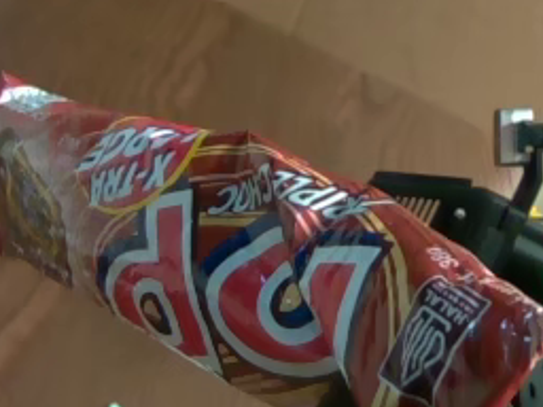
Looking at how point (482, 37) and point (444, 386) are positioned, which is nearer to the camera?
point (444, 386)

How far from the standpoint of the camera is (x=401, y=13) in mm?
925

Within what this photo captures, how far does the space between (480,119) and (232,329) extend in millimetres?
965

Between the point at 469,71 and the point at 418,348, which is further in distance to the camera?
the point at 469,71

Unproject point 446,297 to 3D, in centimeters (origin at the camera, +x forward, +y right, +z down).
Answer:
(7.1, 1.8, 1.0)

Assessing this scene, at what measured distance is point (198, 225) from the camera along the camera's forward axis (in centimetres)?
10.3

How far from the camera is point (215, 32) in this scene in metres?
0.906

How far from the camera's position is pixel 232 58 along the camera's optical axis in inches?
34.59

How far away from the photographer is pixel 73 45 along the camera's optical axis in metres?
0.771

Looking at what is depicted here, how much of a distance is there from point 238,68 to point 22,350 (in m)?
0.457

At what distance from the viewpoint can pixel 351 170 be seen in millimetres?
797

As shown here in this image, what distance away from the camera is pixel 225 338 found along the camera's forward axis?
99 millimetres

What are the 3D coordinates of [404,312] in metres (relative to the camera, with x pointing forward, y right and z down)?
(0.074, 0.014, 0.012)

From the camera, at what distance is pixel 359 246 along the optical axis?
3.24 inches

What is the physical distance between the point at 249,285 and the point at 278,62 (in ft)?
2.767

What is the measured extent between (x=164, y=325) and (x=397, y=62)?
2.993 ft

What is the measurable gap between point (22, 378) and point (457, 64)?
697mm

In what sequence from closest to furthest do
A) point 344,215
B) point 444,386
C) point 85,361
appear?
point 444,386
point 344,215
point 85,361

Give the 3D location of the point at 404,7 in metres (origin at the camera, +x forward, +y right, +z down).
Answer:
(0.920, 0.182, -0.271)

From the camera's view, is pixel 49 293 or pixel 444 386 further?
pixel 49 293

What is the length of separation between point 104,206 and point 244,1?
2.939 feet

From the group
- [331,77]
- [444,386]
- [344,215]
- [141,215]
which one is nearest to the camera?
[444,386]

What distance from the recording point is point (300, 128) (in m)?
0.819
